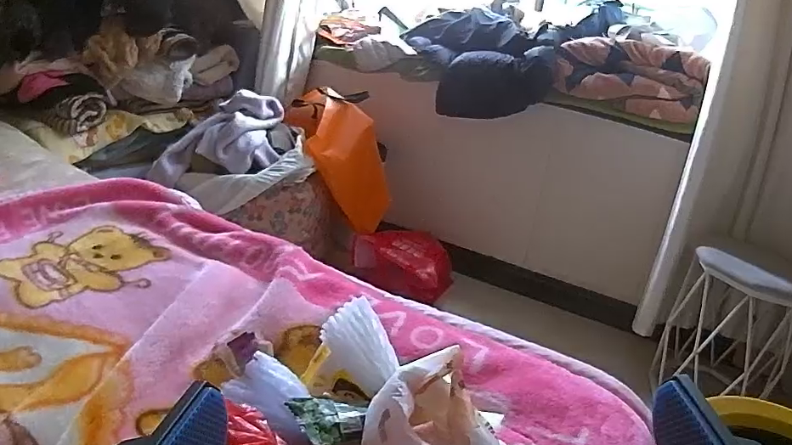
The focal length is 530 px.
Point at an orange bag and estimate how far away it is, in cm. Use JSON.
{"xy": [341, 133], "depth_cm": 156.5}
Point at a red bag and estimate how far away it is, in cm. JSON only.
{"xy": [407, 263], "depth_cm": 161.6}
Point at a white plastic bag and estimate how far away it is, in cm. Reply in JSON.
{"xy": [421, 425], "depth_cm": 26.6}
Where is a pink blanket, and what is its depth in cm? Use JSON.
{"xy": [1, 348], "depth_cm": 33.7}
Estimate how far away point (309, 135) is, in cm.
161.0
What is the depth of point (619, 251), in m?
1.58
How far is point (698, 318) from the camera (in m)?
1.23
